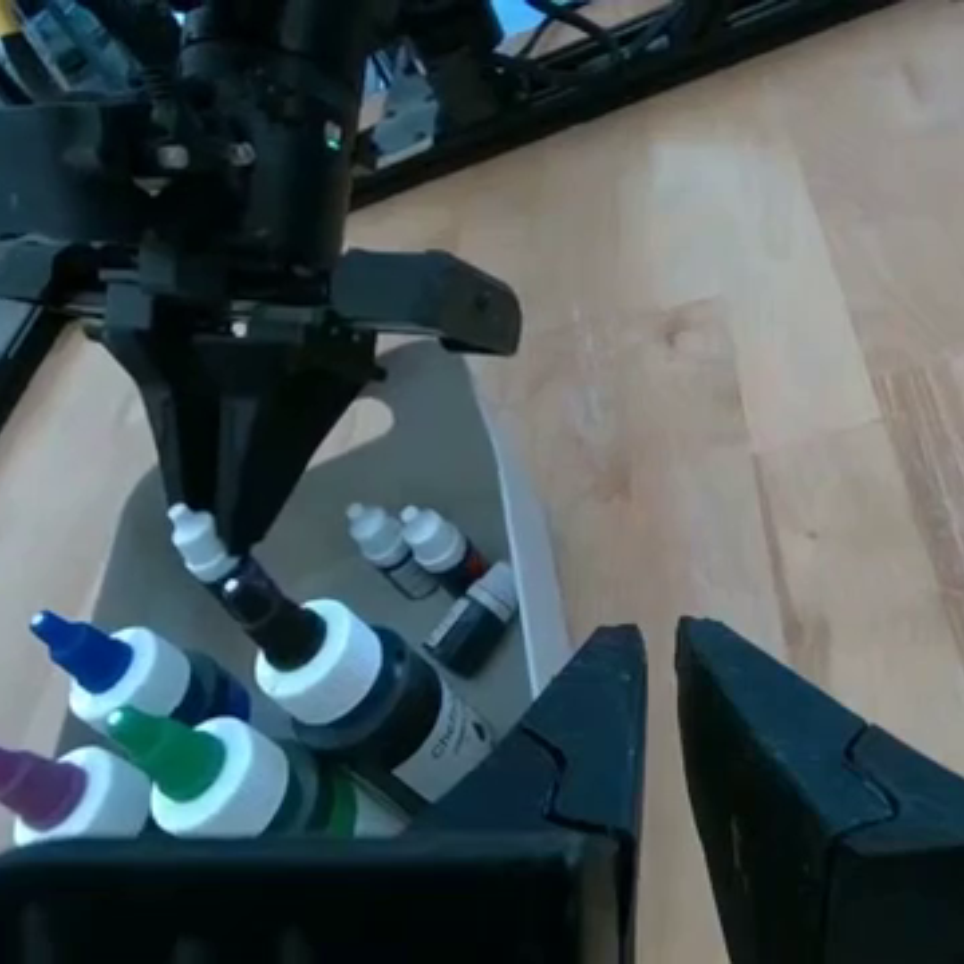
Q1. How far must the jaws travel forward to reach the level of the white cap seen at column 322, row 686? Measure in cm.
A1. 7.8 centimetres

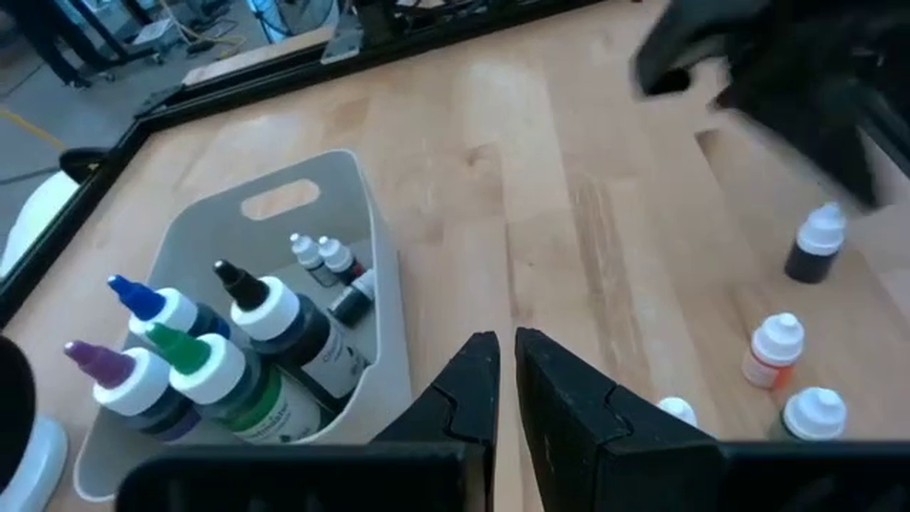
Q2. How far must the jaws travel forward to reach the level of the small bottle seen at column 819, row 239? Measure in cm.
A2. 11.5 centimetres

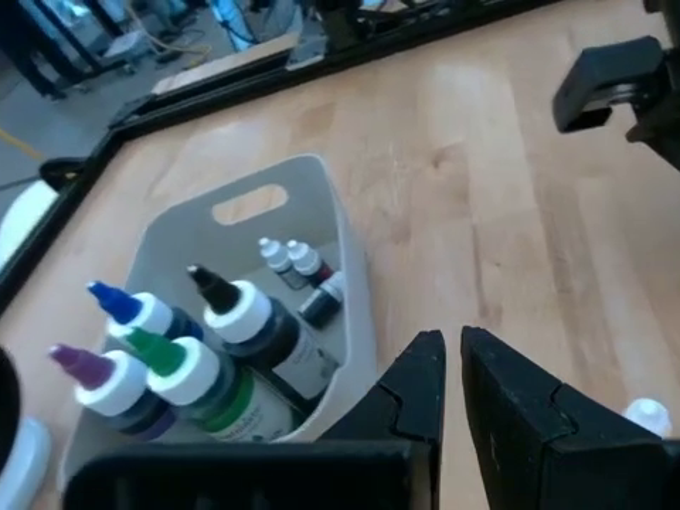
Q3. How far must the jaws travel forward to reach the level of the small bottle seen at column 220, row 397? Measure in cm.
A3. 7.7 centimetres

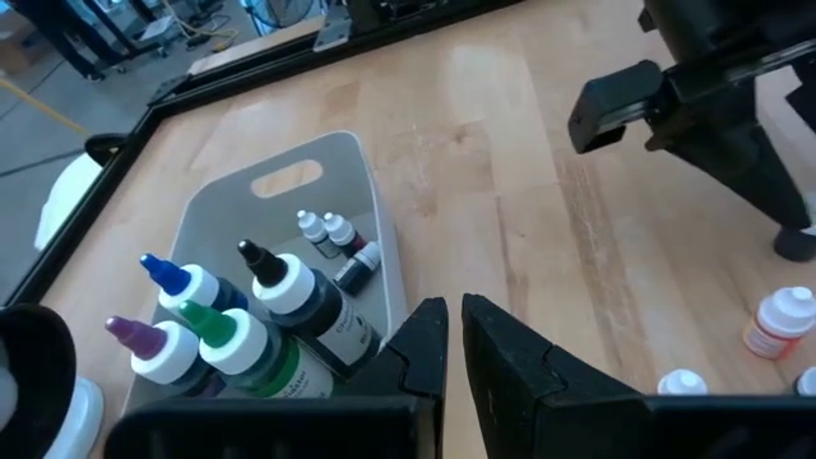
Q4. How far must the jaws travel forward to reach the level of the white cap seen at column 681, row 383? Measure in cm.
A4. 3.8 centimetres

